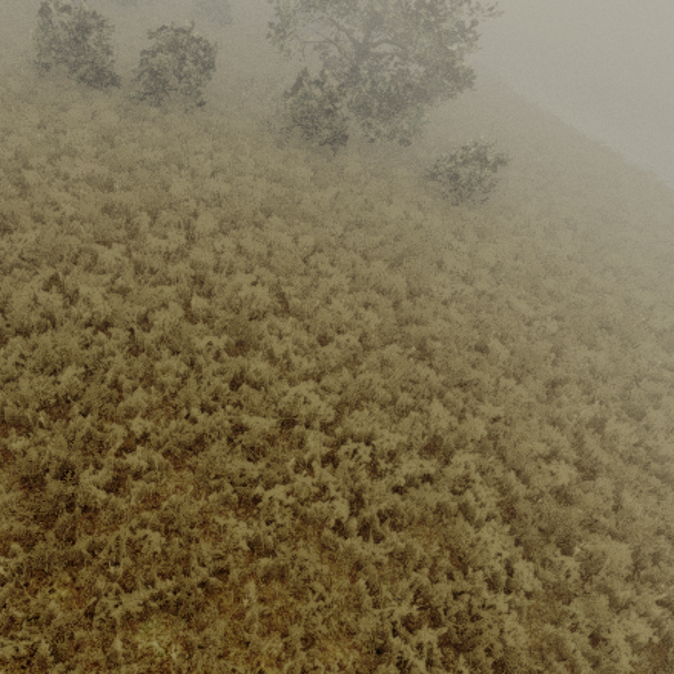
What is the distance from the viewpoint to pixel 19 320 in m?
7.80

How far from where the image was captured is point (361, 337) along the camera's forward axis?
10.7 meters

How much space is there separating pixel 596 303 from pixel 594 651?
994cm

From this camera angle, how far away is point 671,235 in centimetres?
2131

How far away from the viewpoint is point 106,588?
568 centimetres

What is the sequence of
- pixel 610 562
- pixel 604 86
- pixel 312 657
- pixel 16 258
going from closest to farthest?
pixel 312 657 → pixel 610 562 → pixel 16 258 → pixel 604 86

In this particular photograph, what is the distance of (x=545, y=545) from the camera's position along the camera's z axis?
7851 millimetres

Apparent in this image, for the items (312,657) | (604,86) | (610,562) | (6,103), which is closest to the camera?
(312,657)

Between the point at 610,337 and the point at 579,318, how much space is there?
101cm

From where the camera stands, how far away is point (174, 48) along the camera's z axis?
605 inches

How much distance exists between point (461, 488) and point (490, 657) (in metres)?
2.18

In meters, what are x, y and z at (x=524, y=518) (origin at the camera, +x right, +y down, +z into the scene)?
(2.76, 2.65, 8.01)

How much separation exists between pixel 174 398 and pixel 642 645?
740 centimetres

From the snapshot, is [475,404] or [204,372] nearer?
[204,372]

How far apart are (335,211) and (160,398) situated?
9.03 m

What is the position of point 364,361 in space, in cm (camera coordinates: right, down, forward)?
(51, 43, 995)

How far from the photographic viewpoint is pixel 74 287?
8.70 meters

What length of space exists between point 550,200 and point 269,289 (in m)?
15.6

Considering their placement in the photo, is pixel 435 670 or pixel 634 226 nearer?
pixel 435 670

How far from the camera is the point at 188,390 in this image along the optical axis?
303 inches

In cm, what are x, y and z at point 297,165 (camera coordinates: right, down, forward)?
(-132, -563, 1539)

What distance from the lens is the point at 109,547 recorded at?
6.15m
